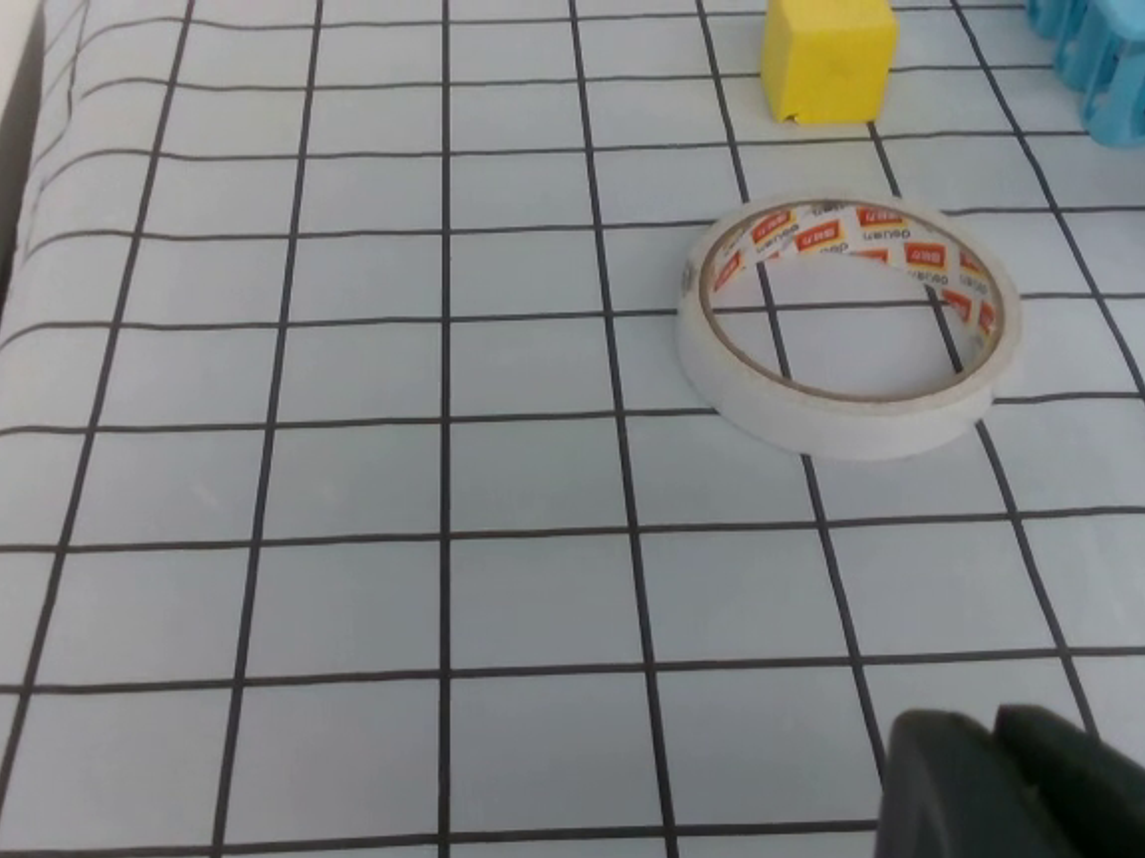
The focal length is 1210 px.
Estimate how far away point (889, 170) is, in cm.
42.3
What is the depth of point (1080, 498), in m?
0.33
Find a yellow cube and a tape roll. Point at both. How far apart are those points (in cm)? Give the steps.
Yellow cube: at (829, 48), depth: about 41.7 cm
Tape roll: at (793, 417), depth: about 33.3 cm
Difference across the image: about 13.5 cm
Depth difference = 41.7 - 33.3 = 8.4 cm
Straight-line distance = sqrt(difference across the image^2 + depth difference^2) = sqrt(13.5^2 + 8.4^2) = 15.9 cm
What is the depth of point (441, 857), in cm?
26.7
